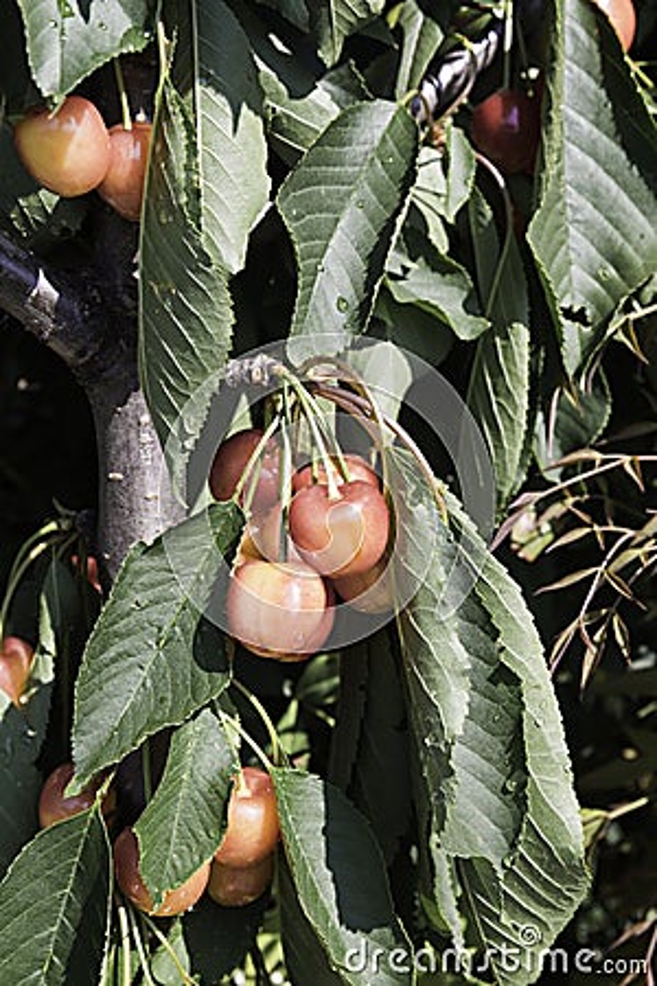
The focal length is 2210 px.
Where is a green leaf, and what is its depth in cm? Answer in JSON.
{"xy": [485, 746], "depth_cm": 47.2}
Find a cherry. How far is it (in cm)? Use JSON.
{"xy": [279, 610], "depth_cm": 46.7}
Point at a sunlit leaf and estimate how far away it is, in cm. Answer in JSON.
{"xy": [154, 643], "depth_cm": 46.1}
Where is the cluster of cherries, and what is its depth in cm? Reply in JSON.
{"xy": [215, 873], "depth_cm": 51.4}
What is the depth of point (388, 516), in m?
0.481
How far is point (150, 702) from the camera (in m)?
0.458
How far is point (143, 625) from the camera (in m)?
0.462
